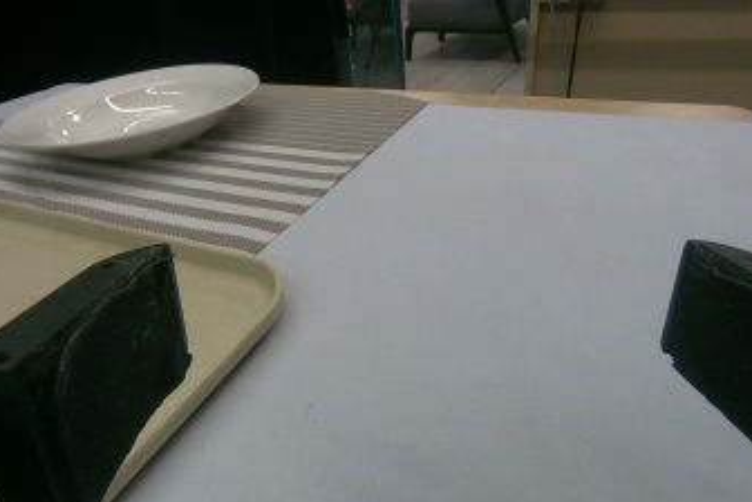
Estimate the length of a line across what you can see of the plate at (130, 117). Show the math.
Actual size ≈ 18.6 cm
Edges: (15, 146), (256, 85)
Size in pixels = sqrt((256 - 15)^2 + (146 - 85)^2) = 249 px
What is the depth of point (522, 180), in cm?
31.3
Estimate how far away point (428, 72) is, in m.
3.061
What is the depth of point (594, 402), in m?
0.171
